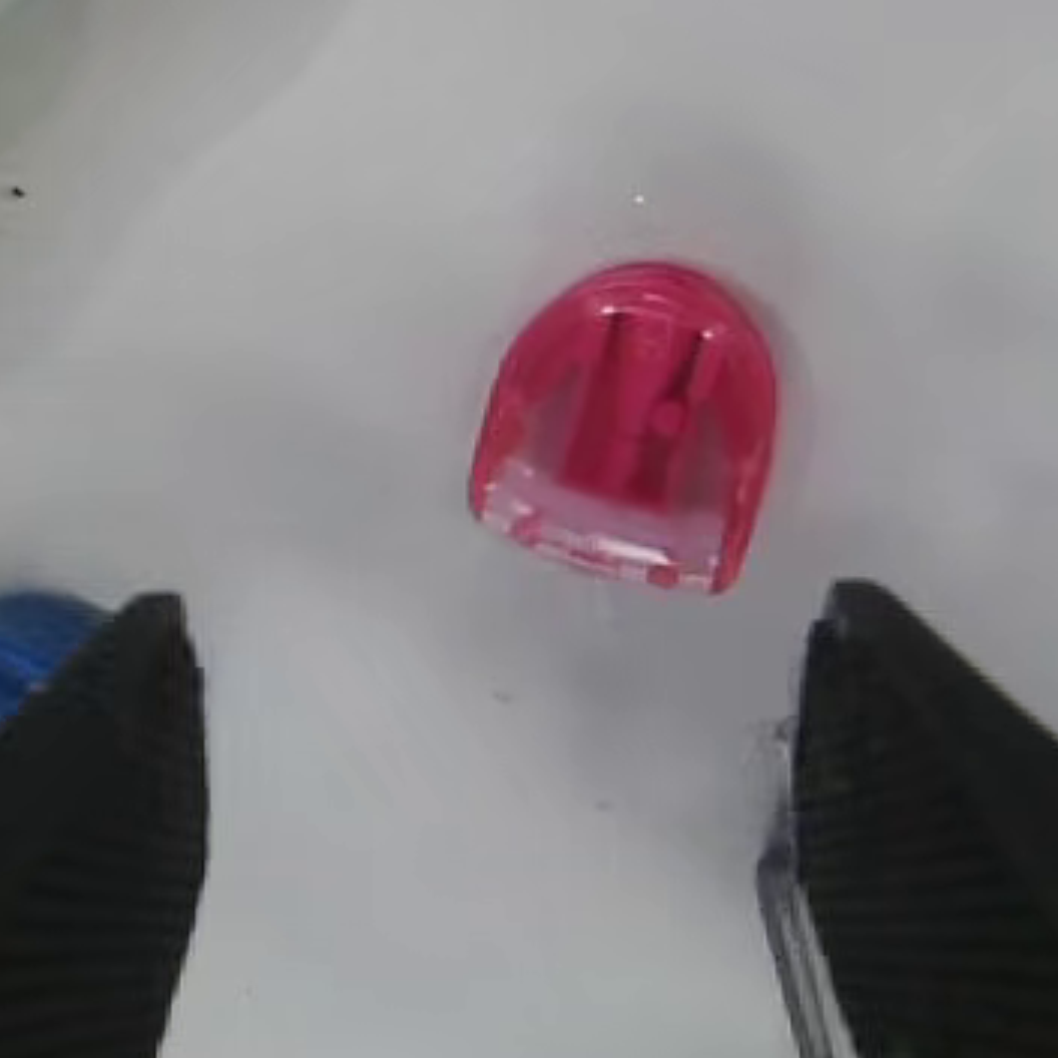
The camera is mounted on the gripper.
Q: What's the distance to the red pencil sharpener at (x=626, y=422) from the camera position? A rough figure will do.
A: The depth is 18 centimetres.
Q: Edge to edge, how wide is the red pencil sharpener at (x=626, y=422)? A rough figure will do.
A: Best guess: 4 centimetres.
